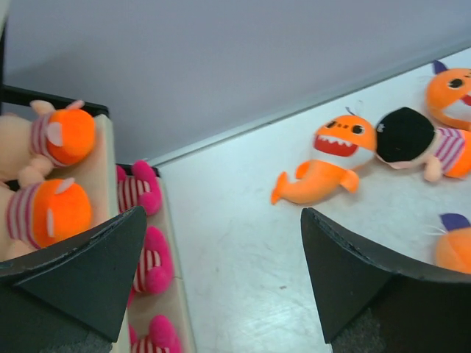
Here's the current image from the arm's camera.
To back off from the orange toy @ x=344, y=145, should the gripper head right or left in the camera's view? left
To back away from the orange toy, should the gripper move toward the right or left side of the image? left
